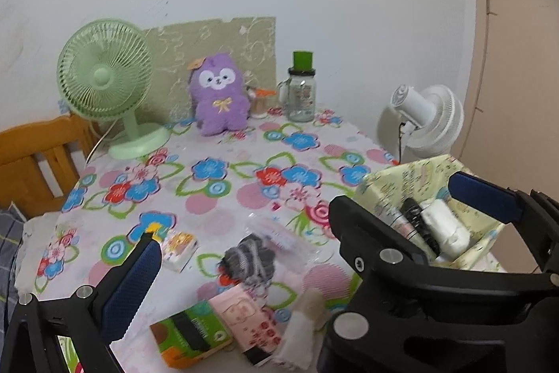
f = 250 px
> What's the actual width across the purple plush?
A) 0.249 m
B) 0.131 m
B
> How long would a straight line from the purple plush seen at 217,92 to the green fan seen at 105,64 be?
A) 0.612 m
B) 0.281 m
B
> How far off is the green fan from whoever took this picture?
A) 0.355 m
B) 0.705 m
A
